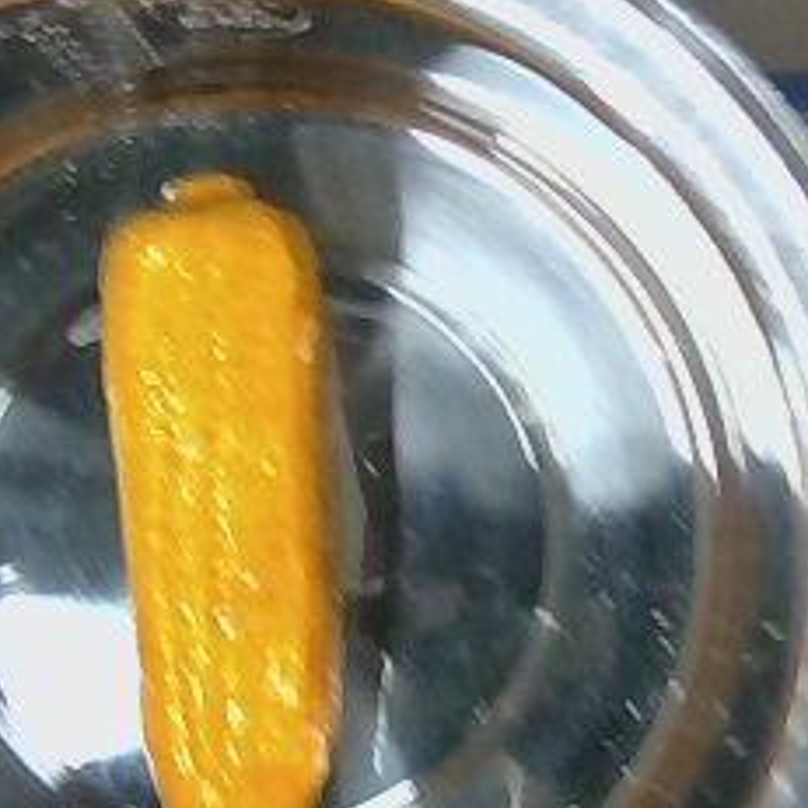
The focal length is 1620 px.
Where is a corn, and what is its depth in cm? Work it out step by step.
Pixel: (215, 334)
Endpoints: (124, 534), (327, 525)
Apparent span = √((327 - 124)² + (534 - 525)²) = 203 px
True span ≈ 3.9 cm
Depth = focal length · true span / apparent span = 1620 · 3.9 / 203 = 31.1 cm
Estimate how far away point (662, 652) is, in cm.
33.7
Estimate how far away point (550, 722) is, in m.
0.347
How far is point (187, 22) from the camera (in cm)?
29.3
